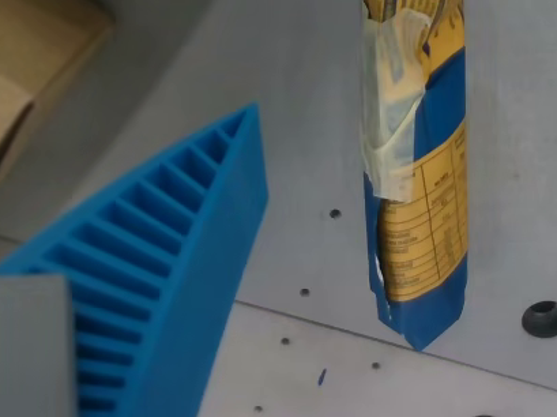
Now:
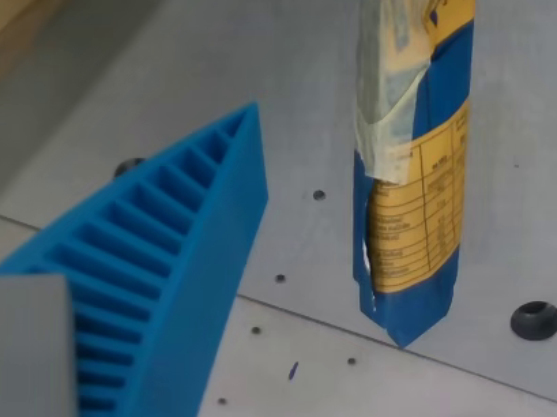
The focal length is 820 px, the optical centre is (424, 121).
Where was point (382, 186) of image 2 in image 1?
[389, 204]
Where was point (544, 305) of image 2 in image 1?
[553, 305]
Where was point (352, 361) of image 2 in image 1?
[375, 366]
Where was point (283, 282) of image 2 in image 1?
[308, 295]
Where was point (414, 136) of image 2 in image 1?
[415, 158]
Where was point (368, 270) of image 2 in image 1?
[381, 282]
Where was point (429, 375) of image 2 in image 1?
[449, 375]
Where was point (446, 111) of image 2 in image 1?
[443, 132]
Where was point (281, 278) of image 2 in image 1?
[305, 292]
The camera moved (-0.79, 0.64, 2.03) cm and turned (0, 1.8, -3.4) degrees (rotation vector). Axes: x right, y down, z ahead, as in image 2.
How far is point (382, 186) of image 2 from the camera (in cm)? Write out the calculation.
In image 1: (389, 204)
Lens distortion: small
With the camera's turn undone = (389, 204) rotated by (0, -1.8, 3.4) degrees = (358, 201)
Parallax in x = 358 − 382 = -24 px
Pixels from centre = 358 − 424 = -66 px
Depth = (focal length × move right − pixels from centre × move ahead) / parallax = (820 × (-0.79) − (-66) × 2.03) / (-24) = (-647.8 − (-133.98)) / (-24) = -513.82 / (-24) = 21.4 cm
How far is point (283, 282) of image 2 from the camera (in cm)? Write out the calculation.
In image 1: (308, 295)
Lens distortion: small
With the camera's turn undone = (308, 295) rotated by (0, -1.8, 3.4) degrees = (271, 288)
Parallax in x = 271 − 283 = -12 px
Pixels from centre = 271 − 424 = -153 px
Depth = (focal length × move right − pixels from centre × move ahead) / parallax = (820 × (-0.79) − (-153) × 2.03) / (-12) = (-647.8 − (-310.59)) / (-12) = -337.21 / (-12) = 28.1 cm
